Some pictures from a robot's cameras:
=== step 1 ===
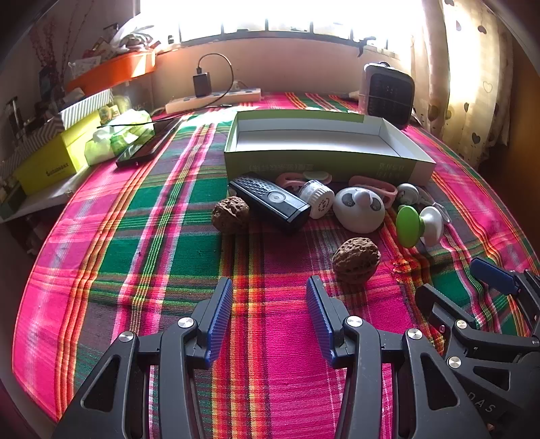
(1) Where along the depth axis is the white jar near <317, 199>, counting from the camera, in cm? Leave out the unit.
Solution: 14.9
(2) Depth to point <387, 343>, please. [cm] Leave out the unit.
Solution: 6.4
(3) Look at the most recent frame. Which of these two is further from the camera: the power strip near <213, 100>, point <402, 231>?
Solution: power strip near <213, 100>
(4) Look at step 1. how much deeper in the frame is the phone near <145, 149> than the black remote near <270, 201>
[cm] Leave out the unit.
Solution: 13.0
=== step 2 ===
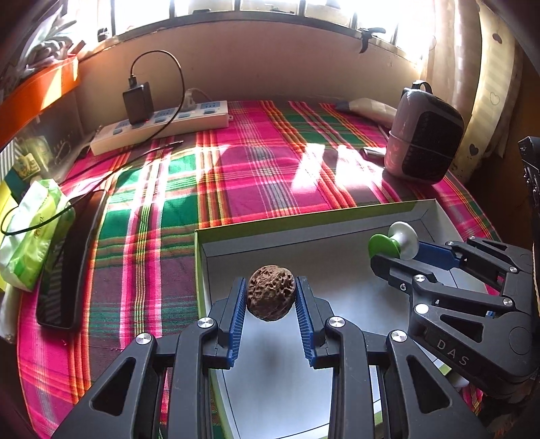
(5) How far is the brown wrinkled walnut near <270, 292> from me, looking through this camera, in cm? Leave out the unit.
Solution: 10.2
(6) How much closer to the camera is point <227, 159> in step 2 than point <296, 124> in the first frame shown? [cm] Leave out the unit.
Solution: 4.9
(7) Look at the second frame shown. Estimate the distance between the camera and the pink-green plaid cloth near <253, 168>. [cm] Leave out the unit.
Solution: 23.2
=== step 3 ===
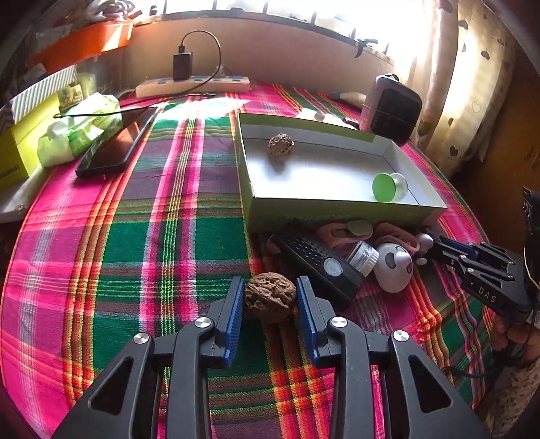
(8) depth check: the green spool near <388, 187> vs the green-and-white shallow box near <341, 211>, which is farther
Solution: green spool
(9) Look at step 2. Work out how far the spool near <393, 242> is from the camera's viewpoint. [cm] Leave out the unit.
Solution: 13.4
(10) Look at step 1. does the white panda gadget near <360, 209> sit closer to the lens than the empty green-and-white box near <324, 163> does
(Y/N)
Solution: Y.
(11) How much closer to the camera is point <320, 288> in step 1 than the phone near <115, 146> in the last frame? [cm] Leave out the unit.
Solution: 8.7
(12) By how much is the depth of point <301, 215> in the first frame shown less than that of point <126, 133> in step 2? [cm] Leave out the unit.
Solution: 10.6
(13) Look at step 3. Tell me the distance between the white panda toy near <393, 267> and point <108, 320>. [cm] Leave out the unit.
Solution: 20.5
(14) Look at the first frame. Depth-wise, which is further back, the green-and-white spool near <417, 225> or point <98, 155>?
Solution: point <98, 155>
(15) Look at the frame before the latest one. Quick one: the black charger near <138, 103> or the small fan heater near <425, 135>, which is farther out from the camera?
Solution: black charger
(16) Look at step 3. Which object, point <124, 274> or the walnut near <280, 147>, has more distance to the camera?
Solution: walnut near <280, 147>
